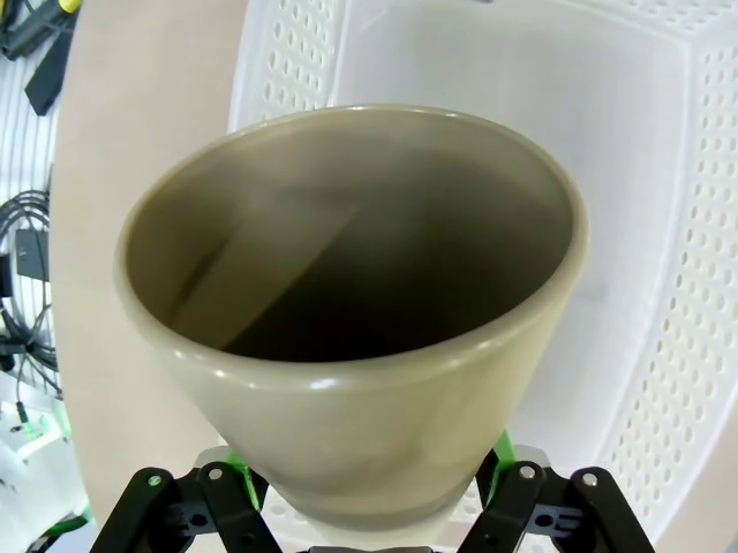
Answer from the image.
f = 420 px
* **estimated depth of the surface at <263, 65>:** 12.3 centimetres
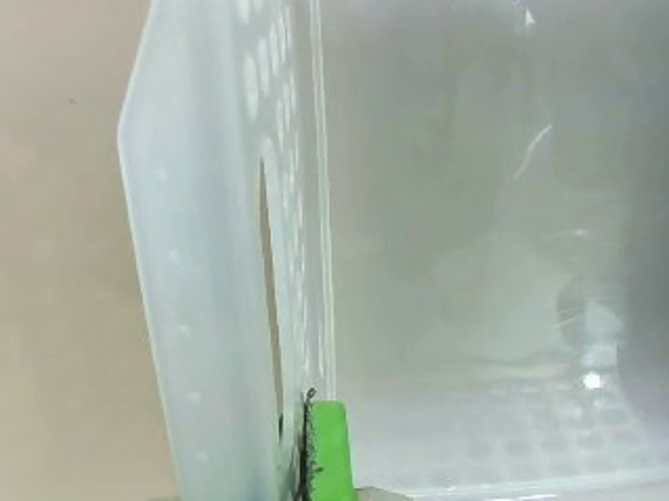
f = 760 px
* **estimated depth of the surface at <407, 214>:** 17.6 centimetres
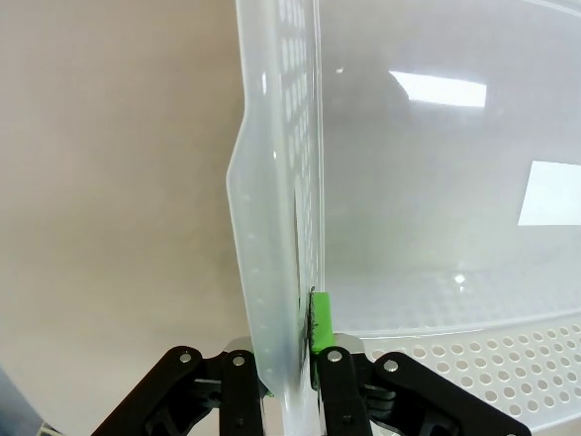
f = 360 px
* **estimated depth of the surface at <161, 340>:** 21.5 centimetres
